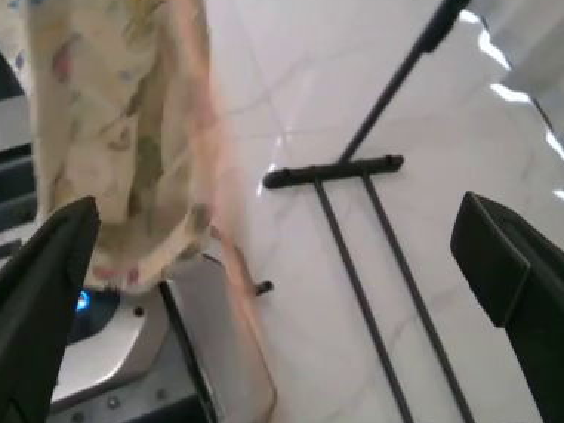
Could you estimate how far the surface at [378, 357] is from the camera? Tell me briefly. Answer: Close to 3.6 feet.
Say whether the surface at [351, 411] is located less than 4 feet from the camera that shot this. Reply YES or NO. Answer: YES
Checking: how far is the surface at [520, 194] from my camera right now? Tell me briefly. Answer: About 4.6 feet from the camera.
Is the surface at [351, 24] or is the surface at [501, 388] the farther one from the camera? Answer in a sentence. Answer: The surface at [351, 24], it's more distant.
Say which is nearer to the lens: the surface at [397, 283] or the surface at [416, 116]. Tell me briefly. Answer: The surface at [397, 283], by the look of it.
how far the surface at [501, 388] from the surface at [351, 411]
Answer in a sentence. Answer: It comes to 1.2 feet.
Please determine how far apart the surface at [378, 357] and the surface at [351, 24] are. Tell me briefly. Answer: Around 3.4 feet, point to point.
